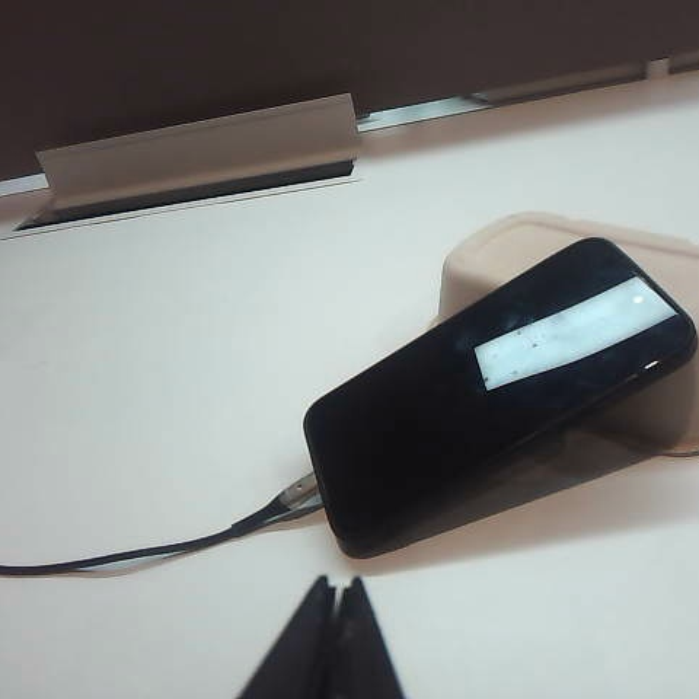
Question: Need to know how long the dark phone is before moving on.
a) 16 cm b) 8 cm
Answer: a

Question: What's the camera depth reading for the dark phone?
a) 27 cm b) 13 cm c) 53 cm
Answer: a

